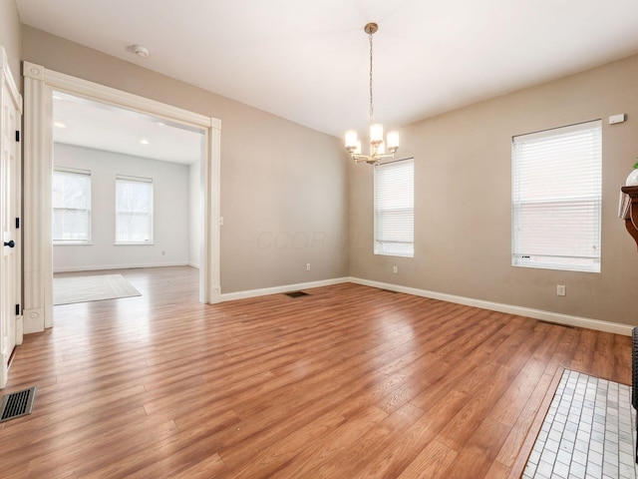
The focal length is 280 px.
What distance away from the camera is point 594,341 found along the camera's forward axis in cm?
273

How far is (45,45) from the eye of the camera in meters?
2.77

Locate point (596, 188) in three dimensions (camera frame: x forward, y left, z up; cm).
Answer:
(309, -306, 57)

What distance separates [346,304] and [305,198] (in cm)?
213

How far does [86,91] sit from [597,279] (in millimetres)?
5895

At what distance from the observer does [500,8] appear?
236 cm

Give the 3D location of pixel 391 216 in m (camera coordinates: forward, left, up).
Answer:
(5.12, -1.32, 0.43)

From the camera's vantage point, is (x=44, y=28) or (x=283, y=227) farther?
(x=283, y=227)

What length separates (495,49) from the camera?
2863 millimetres

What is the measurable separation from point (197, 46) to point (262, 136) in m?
1.65

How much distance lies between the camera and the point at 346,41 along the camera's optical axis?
2.82 meters

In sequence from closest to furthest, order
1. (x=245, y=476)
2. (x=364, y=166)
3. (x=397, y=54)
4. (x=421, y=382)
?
(x=245, y=476) < (x=421, y=382) < (x=397, y=54) < (x=364, y=166)

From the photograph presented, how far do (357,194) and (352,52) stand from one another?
2933 mm

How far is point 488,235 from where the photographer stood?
385 centimetres

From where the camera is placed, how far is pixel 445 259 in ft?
14.1

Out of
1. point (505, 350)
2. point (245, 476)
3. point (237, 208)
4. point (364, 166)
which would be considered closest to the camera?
point (245, 476)

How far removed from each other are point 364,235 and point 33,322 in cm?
475

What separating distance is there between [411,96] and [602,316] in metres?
3.46

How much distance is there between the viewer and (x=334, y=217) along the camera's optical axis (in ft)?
18.4

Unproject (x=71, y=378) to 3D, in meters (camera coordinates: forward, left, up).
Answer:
(1.93, 1.71, -0.96)

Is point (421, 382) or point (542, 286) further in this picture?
point (542, 286)

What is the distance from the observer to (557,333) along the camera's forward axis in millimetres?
2936

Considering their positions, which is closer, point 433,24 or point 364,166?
point 433,24
